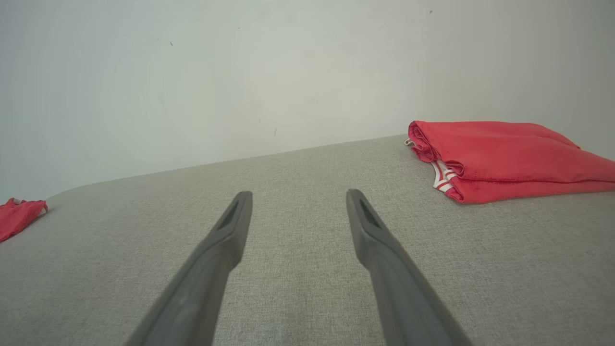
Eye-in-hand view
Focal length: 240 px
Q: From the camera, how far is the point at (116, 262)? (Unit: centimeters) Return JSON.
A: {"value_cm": 25.6}
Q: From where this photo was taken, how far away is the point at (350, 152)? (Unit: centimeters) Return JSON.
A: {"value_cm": 40.0}
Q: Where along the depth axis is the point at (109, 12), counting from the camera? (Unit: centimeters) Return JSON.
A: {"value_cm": 49.4}
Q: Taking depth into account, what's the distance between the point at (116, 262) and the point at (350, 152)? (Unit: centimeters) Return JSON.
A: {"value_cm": 35.2}
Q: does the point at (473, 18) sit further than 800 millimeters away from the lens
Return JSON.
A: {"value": false}
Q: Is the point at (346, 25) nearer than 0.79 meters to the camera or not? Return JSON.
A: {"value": true}
